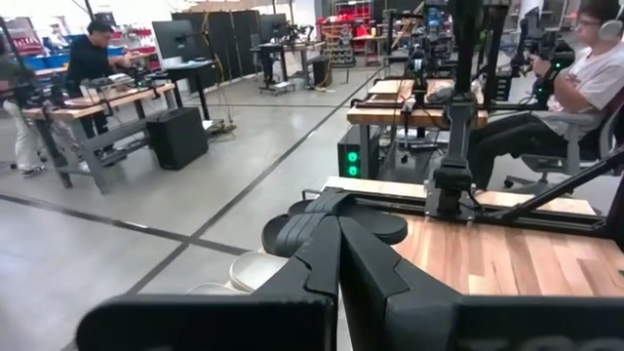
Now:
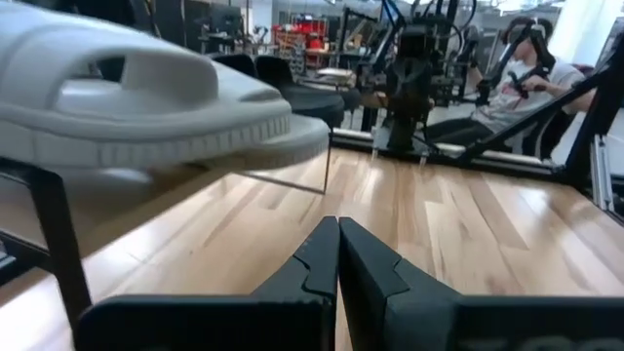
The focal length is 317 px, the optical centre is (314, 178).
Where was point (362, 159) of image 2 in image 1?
[417, 222]
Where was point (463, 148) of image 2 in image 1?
[506, 210]
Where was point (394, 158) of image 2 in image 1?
[444, 221]
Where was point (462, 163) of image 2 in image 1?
[506, 223]
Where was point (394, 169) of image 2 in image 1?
[444, 232]
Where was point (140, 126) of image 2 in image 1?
out of view
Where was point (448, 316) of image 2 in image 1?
on the gripper
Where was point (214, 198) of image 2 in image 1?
hidden
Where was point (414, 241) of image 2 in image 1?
hidden
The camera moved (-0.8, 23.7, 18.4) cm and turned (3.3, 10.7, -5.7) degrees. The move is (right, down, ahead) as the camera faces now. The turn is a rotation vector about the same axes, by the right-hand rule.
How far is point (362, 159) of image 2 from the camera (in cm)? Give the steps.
In image 1: (417, 222)
Lens distortion: small
Corrected for the turn = (417, 222) rotated by (-3.3, -10.7, 5.7) degrees = (350, 246)
Shift in y = 246 - 159 = 87 px
Pixels from centre = 246 - 178 = 68 px
Depth = (focal length * move down - pixels from centre * move ahead) / shift = (317 * 23.7 - 68 * 18.4) / 87 = (7512.9 - 1251.2) / 87 = 6261.7 / 87 = 72.0 cm
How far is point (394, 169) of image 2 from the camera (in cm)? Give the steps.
In image 1: (444, 232)
Lens distortion: small
Corrected for the turn = (444, 232) rotated by (-3.3, -10.7, 5.7) degrees = (374, 257)
Shift in y = 257 - 169 = 88 px
Pixels from centre = 257 - 178 = 79 px
Depth = (focal length * move down - pixels from centre * move ahead) / shift = (317 * 23.7 - 79 * 18.4) / 88 = (7512.9 - 1453.6) / 88 = 6059.3 / 88 = 68.9 cm
